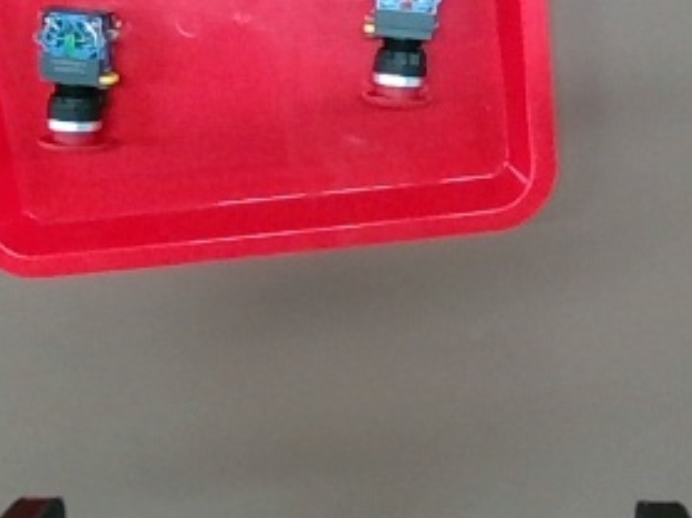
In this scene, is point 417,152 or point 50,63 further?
point 417,152

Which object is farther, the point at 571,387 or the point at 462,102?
the point at 571,387

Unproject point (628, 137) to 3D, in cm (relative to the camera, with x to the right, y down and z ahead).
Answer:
(16.6, -7.1, 54.9)

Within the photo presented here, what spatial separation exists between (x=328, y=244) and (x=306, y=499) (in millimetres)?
185

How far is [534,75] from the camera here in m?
0.51

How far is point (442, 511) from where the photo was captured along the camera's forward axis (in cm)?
63.7

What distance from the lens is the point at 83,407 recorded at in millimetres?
616

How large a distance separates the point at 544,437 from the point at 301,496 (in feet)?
0.52

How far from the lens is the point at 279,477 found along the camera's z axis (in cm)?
63.0

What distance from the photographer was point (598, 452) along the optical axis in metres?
0.62

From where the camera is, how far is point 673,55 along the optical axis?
531 millimetres

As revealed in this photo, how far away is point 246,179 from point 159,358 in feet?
0.41

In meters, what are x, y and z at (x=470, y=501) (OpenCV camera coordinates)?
(0.081, 0.155, 0.634)

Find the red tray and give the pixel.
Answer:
[234, 162]

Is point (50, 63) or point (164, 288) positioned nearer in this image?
point (50, 63)

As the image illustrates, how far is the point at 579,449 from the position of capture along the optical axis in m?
0.62

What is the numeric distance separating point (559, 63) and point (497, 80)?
0.04 m

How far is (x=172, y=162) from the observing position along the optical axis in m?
0.56
